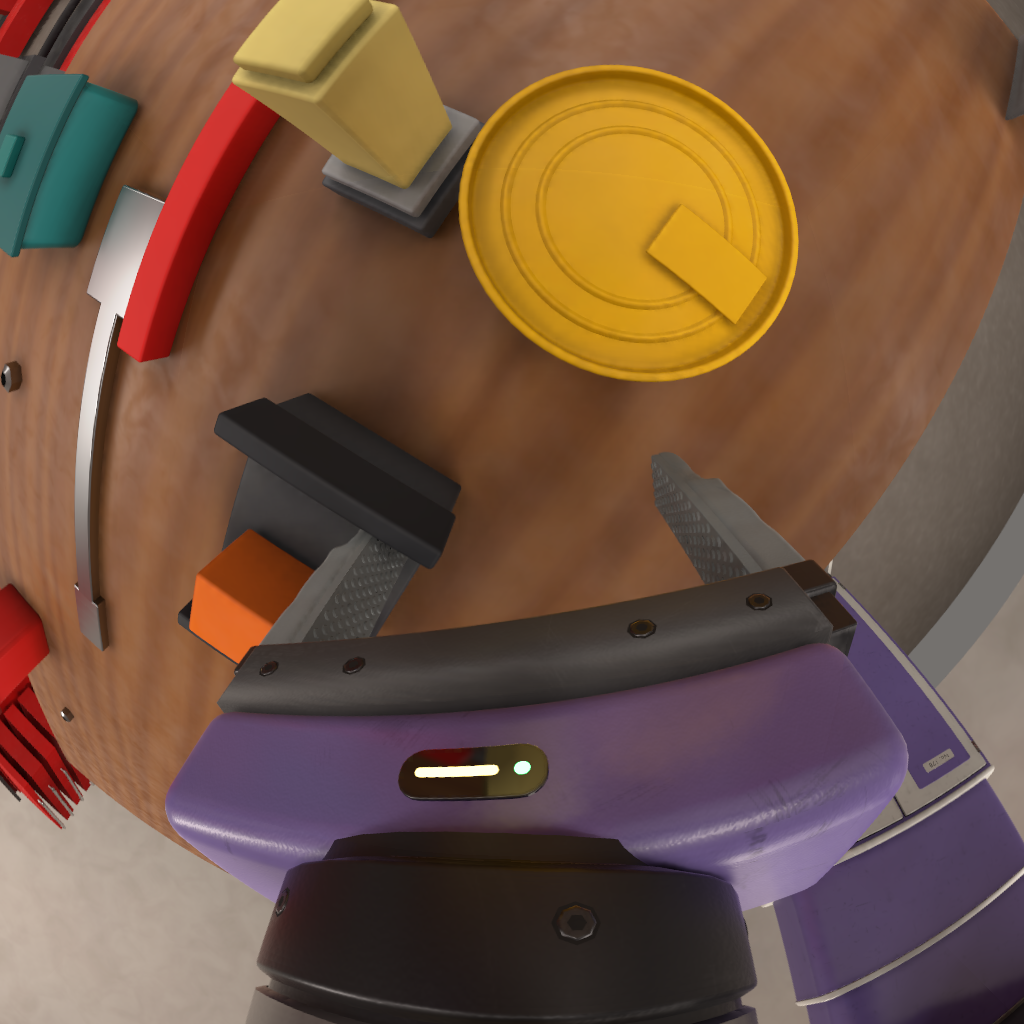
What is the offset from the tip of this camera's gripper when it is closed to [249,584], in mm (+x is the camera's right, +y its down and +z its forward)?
(-121, 35, -19)

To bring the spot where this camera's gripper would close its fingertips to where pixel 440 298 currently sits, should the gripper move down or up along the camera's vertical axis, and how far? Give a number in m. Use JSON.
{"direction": "up", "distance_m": 0.100}

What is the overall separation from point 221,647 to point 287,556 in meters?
0.056

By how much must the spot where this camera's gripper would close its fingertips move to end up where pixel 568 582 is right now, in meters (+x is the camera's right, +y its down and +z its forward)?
(0.027, 0.044, 0.067)

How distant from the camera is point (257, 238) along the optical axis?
0.178 meters

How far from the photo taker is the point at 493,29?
0.417 ft

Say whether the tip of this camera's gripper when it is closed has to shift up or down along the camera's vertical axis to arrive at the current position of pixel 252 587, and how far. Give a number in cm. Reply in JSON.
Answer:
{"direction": "down", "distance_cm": 3.6}

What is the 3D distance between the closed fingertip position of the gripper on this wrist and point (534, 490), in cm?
4.6

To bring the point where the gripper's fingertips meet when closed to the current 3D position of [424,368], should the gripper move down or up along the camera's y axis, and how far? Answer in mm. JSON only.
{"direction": "up", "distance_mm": 68}

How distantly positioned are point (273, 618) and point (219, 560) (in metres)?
0.038

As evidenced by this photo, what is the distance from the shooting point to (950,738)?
17.79 inches

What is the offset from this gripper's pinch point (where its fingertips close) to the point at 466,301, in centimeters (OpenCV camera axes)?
(-2.8, -9.8, 0.7)

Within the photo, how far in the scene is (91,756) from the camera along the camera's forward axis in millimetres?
496

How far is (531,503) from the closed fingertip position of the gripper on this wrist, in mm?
48

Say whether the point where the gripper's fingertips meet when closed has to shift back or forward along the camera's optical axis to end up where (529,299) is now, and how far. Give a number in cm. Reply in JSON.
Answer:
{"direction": "back", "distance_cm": 10.6}

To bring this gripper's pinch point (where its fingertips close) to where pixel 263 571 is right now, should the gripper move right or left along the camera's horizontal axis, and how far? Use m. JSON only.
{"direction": "left", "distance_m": 0.120}

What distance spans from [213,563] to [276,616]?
0.126ft

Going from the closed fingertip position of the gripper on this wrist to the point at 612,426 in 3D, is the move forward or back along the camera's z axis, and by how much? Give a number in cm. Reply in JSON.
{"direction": "forward", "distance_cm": 2.9}

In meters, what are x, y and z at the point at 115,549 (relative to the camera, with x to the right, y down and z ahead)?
(-0.341, 0.032, 0.266)

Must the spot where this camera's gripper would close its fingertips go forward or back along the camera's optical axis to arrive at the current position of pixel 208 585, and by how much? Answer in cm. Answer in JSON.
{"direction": "back", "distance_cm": 3.4}
